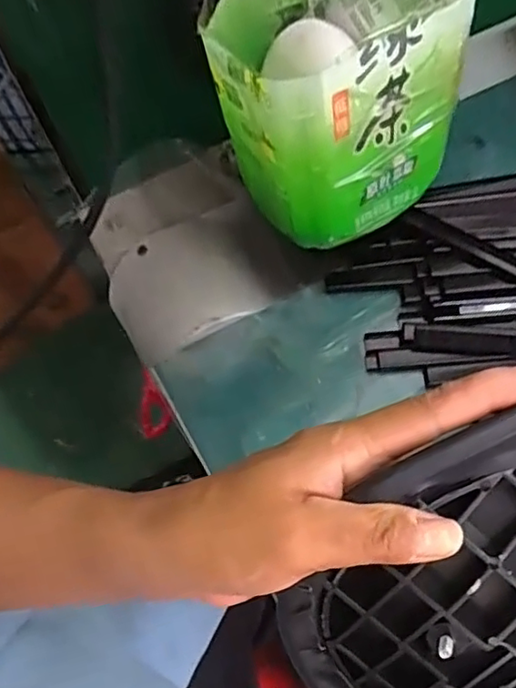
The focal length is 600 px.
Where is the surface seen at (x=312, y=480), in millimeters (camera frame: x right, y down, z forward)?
(19, 49, 198)

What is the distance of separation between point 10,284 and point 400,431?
992 mm

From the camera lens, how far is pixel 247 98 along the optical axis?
0.284 m

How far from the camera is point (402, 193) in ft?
1.070

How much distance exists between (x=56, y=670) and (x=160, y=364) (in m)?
0.210

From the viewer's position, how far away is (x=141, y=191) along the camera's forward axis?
1.358 ft

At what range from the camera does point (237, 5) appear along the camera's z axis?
308 mm

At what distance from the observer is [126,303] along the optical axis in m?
0.387

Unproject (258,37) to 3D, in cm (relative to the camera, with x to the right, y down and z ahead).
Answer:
(0.4, -13.3, 32.5)

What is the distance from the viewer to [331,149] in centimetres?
28.4

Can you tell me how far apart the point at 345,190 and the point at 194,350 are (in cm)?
12.0

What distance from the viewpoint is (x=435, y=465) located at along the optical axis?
0.647 ft

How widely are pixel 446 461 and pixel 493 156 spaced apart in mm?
270

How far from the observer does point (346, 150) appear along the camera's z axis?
11.35 inches

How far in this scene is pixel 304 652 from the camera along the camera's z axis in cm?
22.3

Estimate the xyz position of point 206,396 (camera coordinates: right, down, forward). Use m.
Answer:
(-0.027, 0.036, 0.350)

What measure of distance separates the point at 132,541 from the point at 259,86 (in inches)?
7.25

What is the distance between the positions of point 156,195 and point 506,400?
27.8 centimetres
